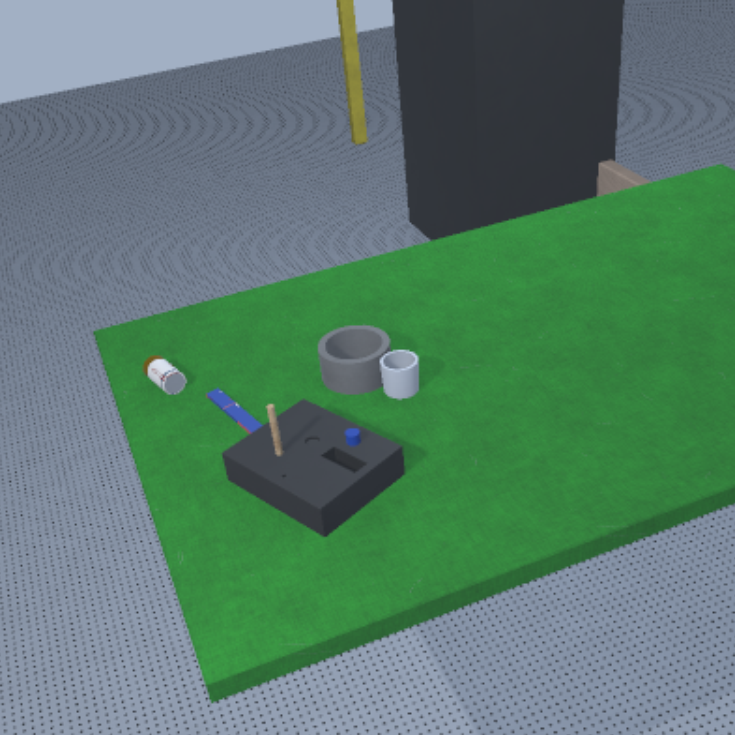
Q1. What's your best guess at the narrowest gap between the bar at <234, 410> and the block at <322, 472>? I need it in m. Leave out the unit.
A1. 0.011

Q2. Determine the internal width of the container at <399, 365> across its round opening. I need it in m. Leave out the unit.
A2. 0.041

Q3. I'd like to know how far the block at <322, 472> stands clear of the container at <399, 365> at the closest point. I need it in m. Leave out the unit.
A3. 0.104

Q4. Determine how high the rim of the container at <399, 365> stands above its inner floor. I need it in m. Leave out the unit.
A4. 0.040

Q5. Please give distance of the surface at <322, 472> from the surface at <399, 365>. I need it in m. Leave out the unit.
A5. 0.247

